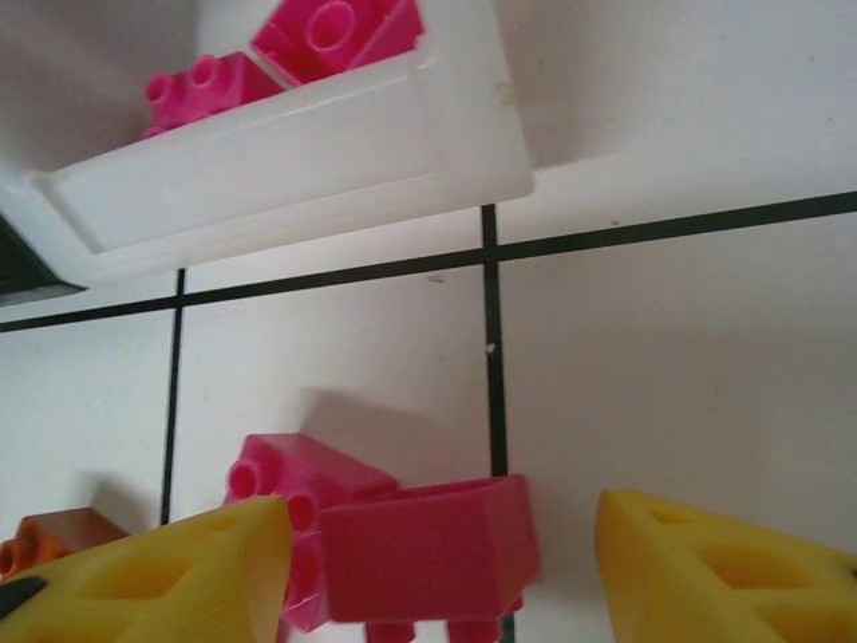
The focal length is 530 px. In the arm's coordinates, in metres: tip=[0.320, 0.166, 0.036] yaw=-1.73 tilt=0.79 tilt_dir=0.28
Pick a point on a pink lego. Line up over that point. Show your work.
Pink lego: pixel (429, 536)
Where the gripper would land: (439, 522)
Error right in the image ≈ 0.000 m
Error up in the image ≈ -0.001 m
Image right, in the arm's axes = (cos(yaw), sin(yaw)) = (cos(-1.73), sin(-1.73)) = (-0.159, -0.987)
Image up, in the arm's axes = (-sin(yaw), cos(yaw)) = (0.987, -0.159)
Move = error right × image right + error up × image up = 0.000 × (-0.159, -0.987) + (-0.001) × (0.987, -0.159) = (-0.001, 0.000) m
New position = tip + move = (0.320, 0.166) + (-0.001, 0.000) = (0.319, 0.166) m
Length of the move = √((-0.001)² + 0.000²) = 0.001 m
Lined up before moving (within 0.02 m)? 0.001 < 0.02, so yes
